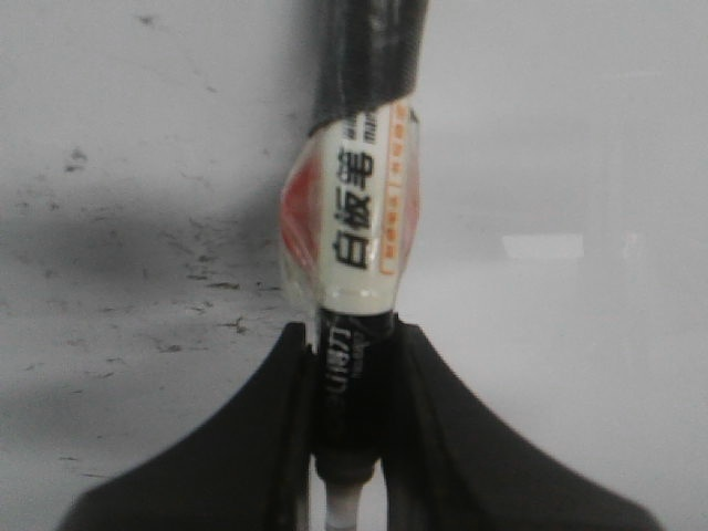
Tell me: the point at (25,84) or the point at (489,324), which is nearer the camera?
the point at (25,84)

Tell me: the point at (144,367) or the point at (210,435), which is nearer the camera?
the point at (210,435)

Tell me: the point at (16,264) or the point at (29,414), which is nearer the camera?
the point at (16,264)

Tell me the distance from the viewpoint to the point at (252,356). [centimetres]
approx. 17.5 cm

